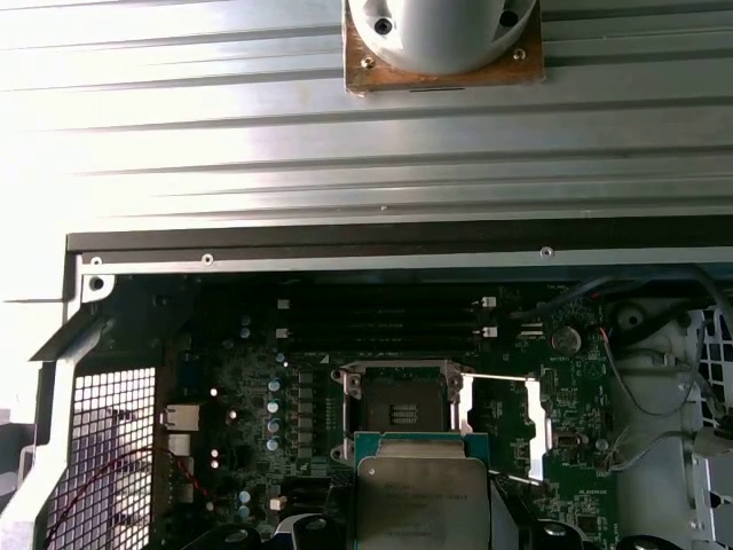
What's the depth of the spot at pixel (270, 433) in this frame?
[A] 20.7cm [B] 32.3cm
B
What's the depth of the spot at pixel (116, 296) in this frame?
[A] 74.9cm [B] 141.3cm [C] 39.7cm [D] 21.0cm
D
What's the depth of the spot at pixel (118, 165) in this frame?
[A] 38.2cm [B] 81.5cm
A
